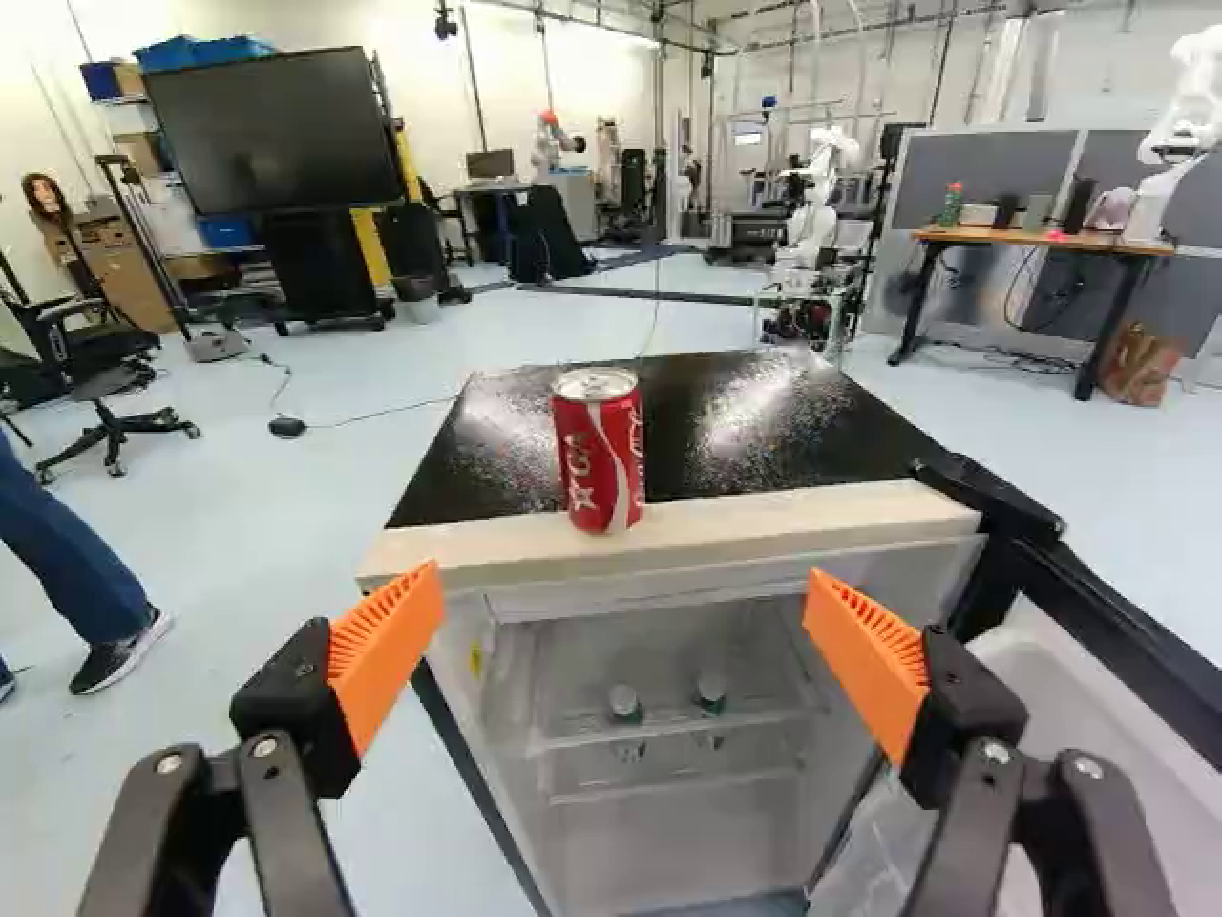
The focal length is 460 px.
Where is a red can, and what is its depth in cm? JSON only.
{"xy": [596, 402], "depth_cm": 26.7}
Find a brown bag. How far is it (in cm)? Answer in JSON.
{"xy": [1138, 363], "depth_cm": 211.2}
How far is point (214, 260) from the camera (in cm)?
434.6
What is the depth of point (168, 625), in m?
1.260
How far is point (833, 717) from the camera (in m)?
0.591
